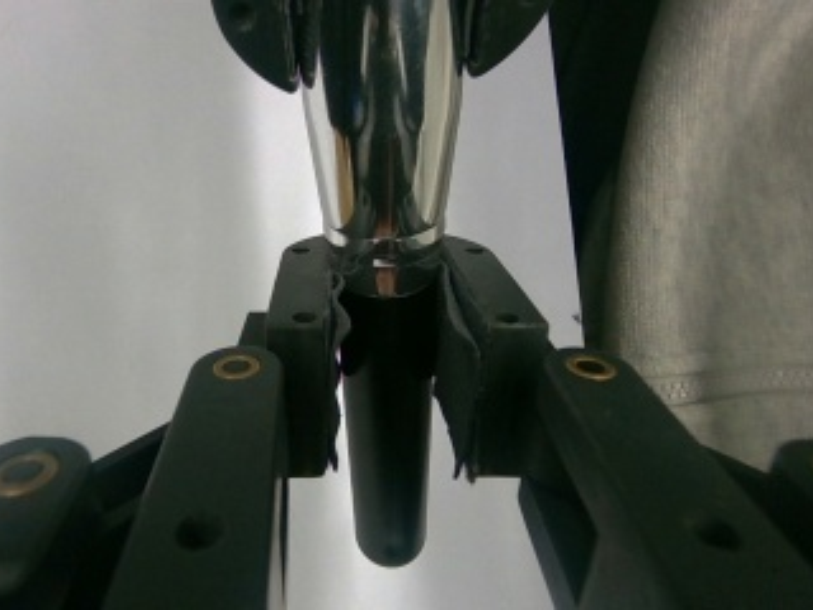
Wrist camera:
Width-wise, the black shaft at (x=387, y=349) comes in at 1.5 centimetres.
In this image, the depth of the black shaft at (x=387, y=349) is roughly 9.5 centimetres.
